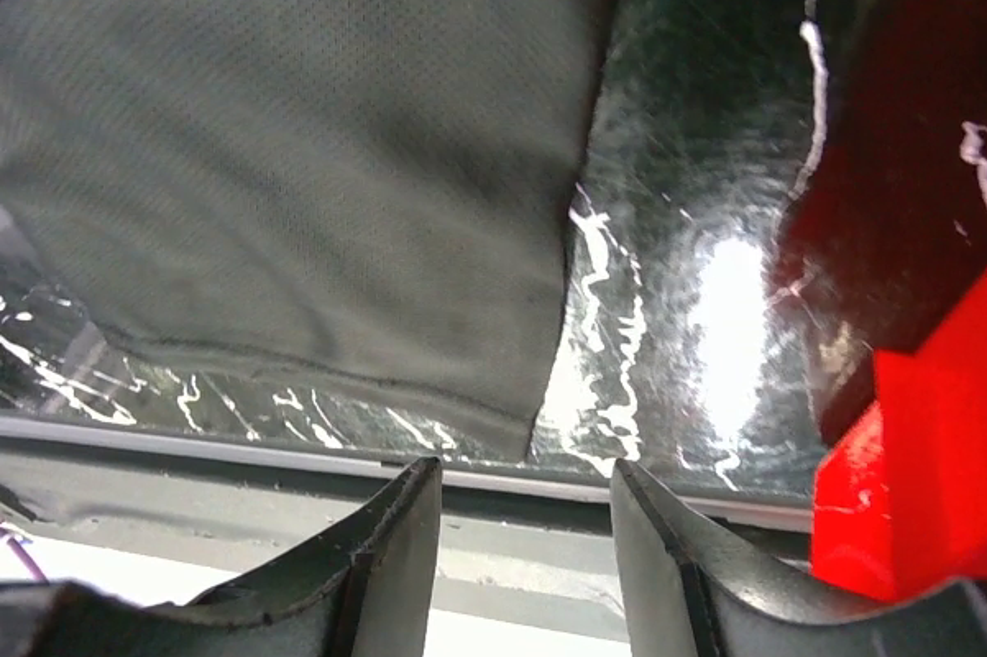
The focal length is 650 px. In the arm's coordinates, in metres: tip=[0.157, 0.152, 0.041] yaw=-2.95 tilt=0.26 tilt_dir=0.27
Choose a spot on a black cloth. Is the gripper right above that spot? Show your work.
Black cloth: pixel (280, 184)
Where the gripper would land: (559, 359)
Error right in the picture ≈ -0.065 m
Error up in the picture ≈ 0.046 m
Picture right, in the arm's axes = (cos(yaw), sin(yaw)) = (cos(-2.95), sin(-2.95)) = (-0.982, -0.190)
Picture up, in the arm's axes = (-sin(yaw), cos(yaw)) = (0.190, -0.982)
Move = error right × picture right + error up × picture up = -0.065 × (-0.982, -0.190) + 0.046 × (0.190, -0.982) = (0.073, -0.033) m
Goal = tip + move = (0.157, 0.152) + (0.073, -0.033) = (0.230, 0.119) m
Length of the move = √(0.073² + (-0.033)²) = 0.080 m
Lined up (within 0.02 m)? 0.080 ≥ 0.02, so no
